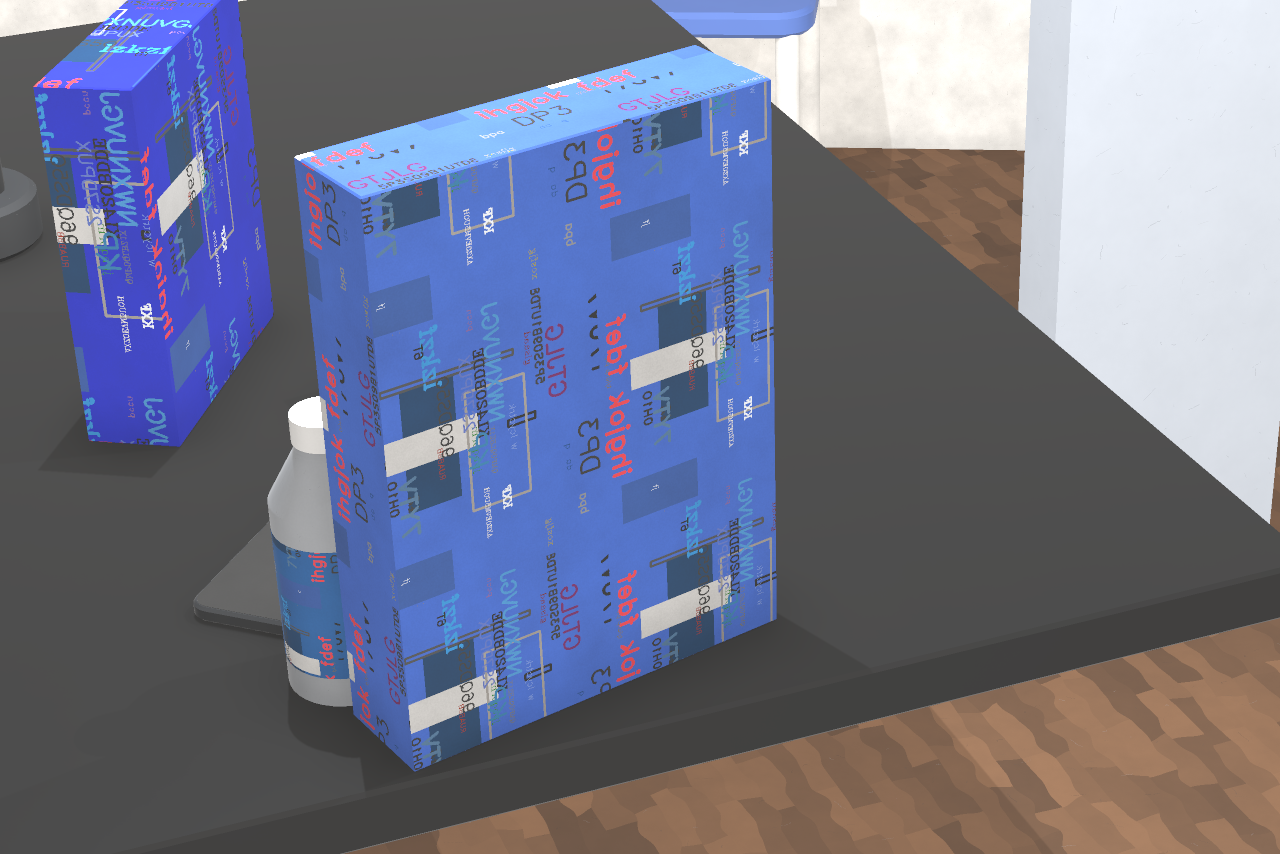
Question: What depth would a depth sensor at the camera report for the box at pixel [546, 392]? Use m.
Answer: About 1.08 meters.

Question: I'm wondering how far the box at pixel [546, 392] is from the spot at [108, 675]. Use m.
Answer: About 0.27 meters.

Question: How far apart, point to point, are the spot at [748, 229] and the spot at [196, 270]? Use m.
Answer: About 0.41 meters.

